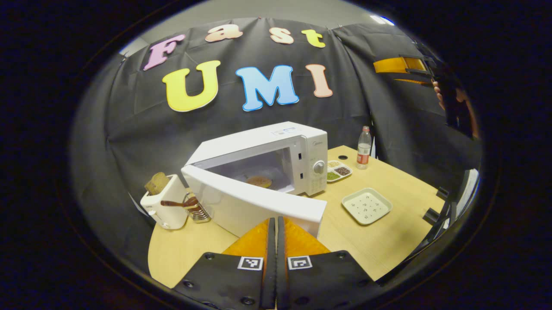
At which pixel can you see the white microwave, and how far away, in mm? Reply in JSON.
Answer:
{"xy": [311, 151], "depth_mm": 416}

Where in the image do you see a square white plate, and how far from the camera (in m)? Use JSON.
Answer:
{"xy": [366, 205], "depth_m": 0.383}

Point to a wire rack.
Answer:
[199,211]

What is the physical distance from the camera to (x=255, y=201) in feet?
0.54

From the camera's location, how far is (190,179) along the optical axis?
0.896 feet

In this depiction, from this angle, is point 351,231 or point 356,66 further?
point 356,66

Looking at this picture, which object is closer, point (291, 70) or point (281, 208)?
point (281, 208)

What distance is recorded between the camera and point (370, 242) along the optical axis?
0.24m

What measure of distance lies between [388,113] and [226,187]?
3.776ft

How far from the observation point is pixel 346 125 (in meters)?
0.95

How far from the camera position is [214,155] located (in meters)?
0.34

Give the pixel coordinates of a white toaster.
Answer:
(161, 209)

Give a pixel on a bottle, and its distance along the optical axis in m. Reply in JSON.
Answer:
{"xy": [363, 147], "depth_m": 0.556}

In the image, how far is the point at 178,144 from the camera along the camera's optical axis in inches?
24.27

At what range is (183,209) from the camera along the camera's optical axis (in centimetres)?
43.8

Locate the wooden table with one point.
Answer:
(388,234)

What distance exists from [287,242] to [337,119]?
3.372 feet

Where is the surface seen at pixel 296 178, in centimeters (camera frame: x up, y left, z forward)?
(-8.3, -7.2, 47.6)

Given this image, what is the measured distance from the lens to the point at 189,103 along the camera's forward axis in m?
0.58

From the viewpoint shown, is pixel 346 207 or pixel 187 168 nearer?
pixel 187 168

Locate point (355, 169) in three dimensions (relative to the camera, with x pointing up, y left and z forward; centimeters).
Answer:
(-6.5, -40.9, 62.3)

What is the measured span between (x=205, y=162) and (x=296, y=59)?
0.89 metres

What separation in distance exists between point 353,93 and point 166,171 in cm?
145.2
